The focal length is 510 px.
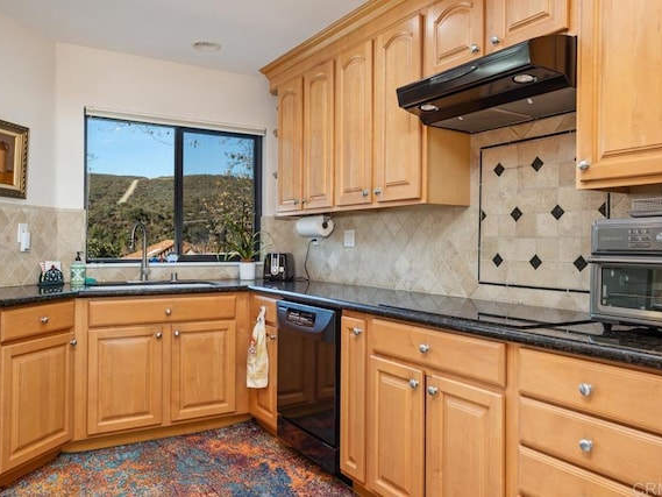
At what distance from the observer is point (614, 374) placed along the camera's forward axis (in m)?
1.32

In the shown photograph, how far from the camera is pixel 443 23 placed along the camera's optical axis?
225cm

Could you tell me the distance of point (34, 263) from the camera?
3.06 metres

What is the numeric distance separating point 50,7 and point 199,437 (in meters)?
2.61

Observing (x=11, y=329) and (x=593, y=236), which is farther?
(x=11, y=329)

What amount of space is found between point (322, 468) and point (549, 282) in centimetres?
142

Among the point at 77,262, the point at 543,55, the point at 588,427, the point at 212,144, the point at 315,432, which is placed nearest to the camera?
the point at 588,427

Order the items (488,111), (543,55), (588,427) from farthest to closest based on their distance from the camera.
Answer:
1. (488,111)
2. (543,55)
3. (588,427)

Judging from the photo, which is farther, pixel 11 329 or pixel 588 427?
pixel 11 329

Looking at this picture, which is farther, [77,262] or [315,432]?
[77,262]

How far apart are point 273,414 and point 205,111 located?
2.24 metres

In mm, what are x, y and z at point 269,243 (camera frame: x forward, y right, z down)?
(3987, -488, -37)

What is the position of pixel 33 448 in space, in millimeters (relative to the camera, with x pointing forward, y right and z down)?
(2499, -1488, 1000)

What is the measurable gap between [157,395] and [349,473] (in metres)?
1.29

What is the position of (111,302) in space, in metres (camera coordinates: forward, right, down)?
(2.83, -1.24, 0.30)

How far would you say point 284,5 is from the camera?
273 centimetres

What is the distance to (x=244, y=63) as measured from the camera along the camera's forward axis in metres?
3.65

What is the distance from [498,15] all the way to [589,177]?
770 mm

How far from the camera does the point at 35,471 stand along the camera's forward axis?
8.45ft

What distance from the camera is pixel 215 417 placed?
3.17m

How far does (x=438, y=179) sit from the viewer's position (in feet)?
7.94

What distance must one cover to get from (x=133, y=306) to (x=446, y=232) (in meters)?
1.80

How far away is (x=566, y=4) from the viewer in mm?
1756
